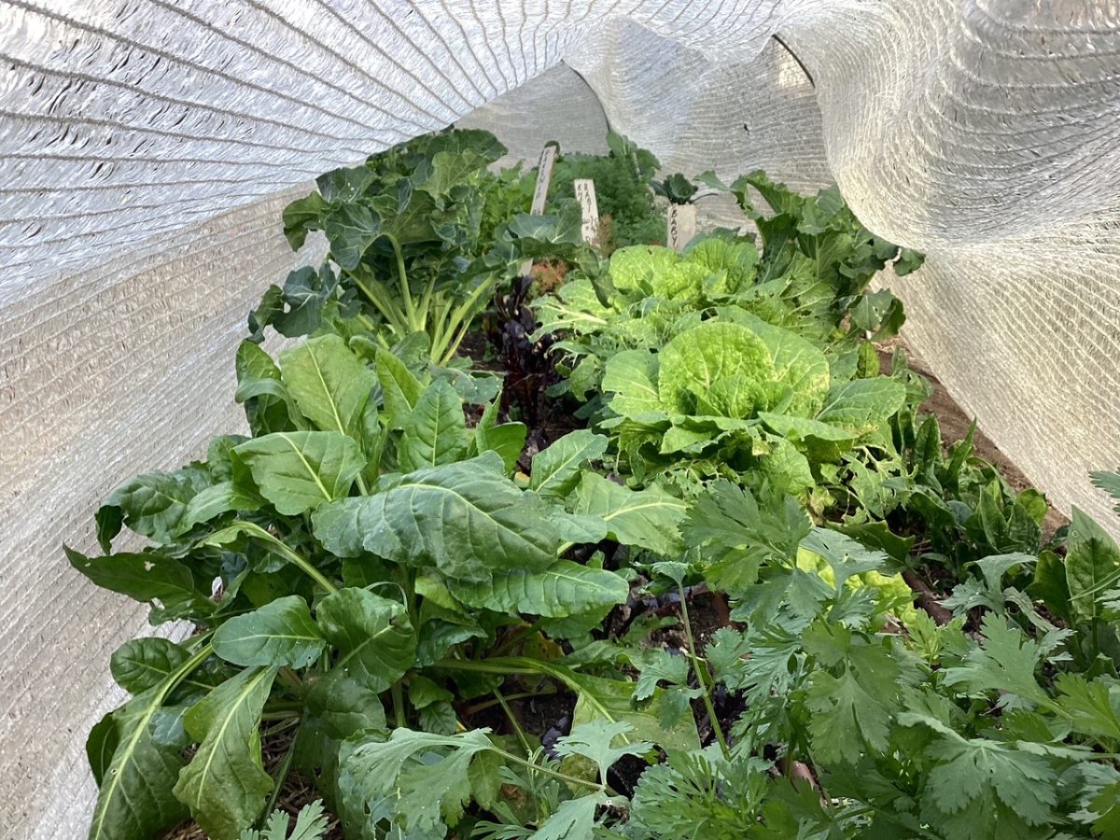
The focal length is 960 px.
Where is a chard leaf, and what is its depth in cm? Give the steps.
Location: (444, 522)
Opposite edges: (313, 520), (554, 528)
Span in pixels = √((554 − 313)² + (528 − 520)²) = 241 px
Actual span ≈ 20.4 cm
Depth = focal length × actual span ÷ span in pixels = 960 × 20.4 ÷ 241 = 81.3 cm
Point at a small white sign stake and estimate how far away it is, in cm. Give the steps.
Location: (541, 191)
Opposite edges: (525, 275), (550, 146)
Span in pixels = √((550 − 525)² + (275 − 146)²) = 131 px
Actual span ≈ 28.9 cm
Depth = focal length × actual span ÷ span in pixels = 960 × 28.9 ÷ 131 = 211.8 cm
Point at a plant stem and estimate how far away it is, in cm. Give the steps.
Location: (701, 676)
Opposite edges: (677, 586), (726, 758)
Span in pixels = √((726 − 677)² + (758 − 586)²) = 179 px
Actual span ≈ 14.1 cm
Depth = focal length × actual span ÷ span in pixels = 960 × 14.1 ÷ 179 = 75.6 cm
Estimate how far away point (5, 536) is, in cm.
80.6
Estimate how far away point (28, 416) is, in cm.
81.9
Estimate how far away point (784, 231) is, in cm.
148.7
